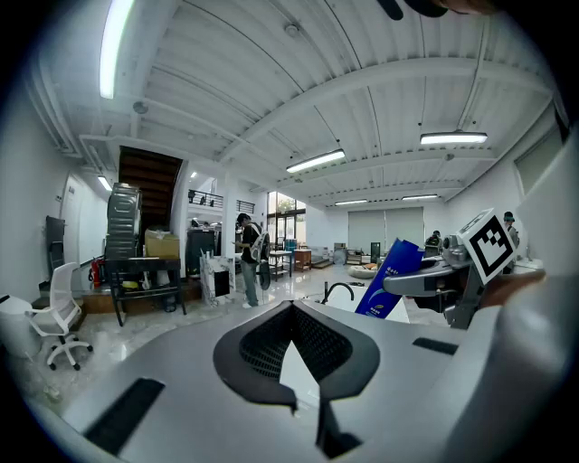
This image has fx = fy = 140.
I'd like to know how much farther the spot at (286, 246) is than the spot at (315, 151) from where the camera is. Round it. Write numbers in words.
eleven feet

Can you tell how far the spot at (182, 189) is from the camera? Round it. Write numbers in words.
seven feet

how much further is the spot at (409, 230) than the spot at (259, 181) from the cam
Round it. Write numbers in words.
three feet

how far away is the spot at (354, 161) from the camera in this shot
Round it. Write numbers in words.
nine feet

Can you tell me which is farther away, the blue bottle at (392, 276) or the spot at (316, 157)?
the spot at (316, 157)

